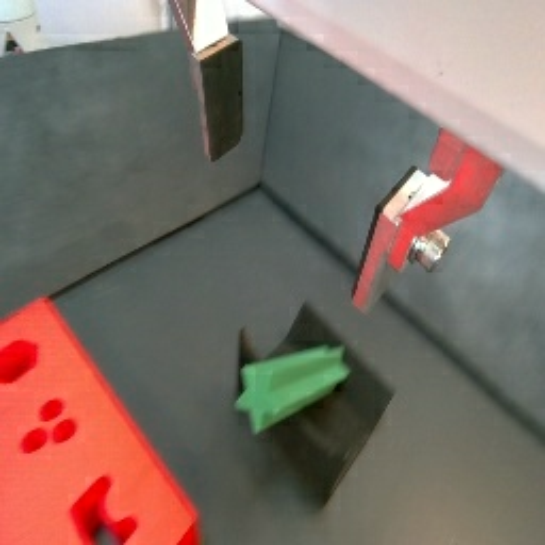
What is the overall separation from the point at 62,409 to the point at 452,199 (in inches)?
11.97

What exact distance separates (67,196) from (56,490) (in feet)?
0.87

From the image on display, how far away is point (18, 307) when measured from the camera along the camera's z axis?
369 mm

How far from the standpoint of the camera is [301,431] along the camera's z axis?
27.8 centimetres

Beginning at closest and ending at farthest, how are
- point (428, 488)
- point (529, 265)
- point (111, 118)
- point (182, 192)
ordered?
1. point (428, 488)
2. point (529, 265)
3. point (111, 118)
4. point (182, 192)

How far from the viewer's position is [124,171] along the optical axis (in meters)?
0.44

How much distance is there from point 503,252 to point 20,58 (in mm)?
594

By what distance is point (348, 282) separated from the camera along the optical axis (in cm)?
46.8

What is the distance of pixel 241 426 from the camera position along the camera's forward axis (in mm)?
332

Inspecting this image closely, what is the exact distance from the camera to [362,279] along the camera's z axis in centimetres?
12.0

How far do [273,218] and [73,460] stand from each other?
0.37 metres

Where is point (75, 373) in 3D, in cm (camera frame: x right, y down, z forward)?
(-16.6, 6.5, 28.8)

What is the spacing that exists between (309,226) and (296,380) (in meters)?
0.28

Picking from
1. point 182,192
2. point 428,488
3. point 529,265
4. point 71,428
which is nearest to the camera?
point 71,428

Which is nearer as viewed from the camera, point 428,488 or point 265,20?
point 428,488

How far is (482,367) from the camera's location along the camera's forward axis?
0.39 metres

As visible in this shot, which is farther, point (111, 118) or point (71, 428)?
point (111, 118)

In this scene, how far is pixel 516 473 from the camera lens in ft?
1.09

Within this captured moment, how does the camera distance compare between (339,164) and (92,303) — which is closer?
(92,303)

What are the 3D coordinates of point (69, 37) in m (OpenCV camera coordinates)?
(-0.505, -0.458, 0.847)

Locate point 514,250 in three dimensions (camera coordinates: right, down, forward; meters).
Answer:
(0.296, -0.022, 0.394)

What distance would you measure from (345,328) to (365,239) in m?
0.11

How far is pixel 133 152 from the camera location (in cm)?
44.8
